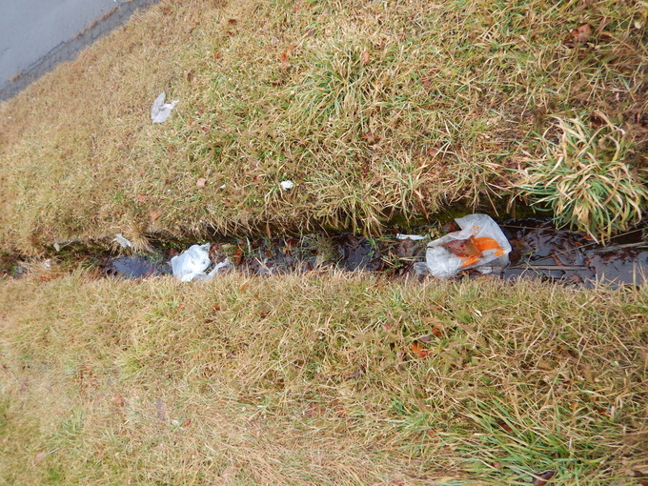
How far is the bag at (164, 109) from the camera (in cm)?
263.3
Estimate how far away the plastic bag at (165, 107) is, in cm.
263.3
